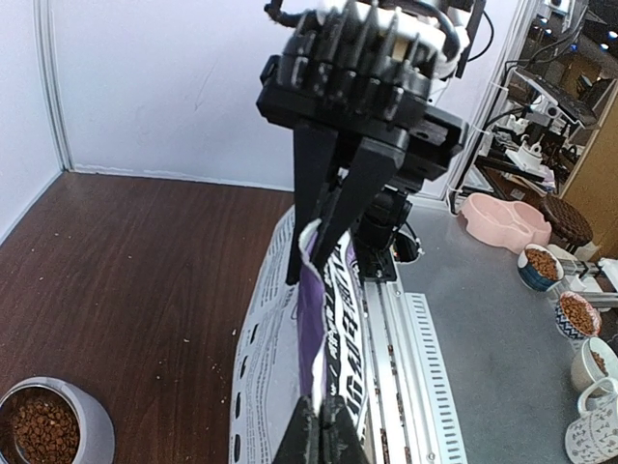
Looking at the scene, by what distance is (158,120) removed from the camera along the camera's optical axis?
2.114 ft

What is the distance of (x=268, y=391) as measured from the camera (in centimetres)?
15.3

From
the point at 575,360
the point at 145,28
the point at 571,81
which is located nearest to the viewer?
the point at 575,360

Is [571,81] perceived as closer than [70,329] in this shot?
No

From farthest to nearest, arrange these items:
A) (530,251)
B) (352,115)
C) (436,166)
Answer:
(530,251) → (436,166) → (352,115)

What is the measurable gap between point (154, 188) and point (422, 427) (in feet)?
2.213

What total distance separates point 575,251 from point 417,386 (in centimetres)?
130.5

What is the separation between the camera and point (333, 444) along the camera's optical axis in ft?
0.219

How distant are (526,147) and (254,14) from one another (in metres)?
1.146

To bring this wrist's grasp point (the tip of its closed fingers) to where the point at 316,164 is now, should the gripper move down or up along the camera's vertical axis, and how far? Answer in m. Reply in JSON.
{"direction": "up", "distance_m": 0.087}

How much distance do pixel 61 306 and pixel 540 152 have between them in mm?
1547

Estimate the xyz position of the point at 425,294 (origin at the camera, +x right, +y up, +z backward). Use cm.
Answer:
(19.1, -9.2, -55.0)

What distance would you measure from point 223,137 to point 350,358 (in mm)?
630

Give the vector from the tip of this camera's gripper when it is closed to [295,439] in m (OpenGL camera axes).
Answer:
(-0.006, 0.006, 0.025)

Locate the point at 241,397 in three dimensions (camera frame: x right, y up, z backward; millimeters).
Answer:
(-46, -94, -179)

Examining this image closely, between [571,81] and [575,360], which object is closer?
[575,360]

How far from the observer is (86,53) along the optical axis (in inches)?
20.23

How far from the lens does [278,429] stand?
0.128 m

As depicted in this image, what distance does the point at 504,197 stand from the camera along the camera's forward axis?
36.45 inches

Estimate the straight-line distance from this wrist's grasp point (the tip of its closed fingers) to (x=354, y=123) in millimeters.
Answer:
112

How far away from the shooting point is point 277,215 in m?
0.646

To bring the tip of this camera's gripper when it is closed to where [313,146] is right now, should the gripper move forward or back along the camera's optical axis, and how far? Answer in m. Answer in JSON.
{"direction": "forward", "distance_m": 0.044}

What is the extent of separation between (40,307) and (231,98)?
543 mm

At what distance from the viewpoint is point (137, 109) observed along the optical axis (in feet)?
2.038

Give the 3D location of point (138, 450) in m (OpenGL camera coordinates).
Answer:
(-0.207, -0.241, -0.284)

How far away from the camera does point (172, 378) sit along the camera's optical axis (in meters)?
0.363

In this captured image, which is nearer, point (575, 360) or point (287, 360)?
point (287, 360)
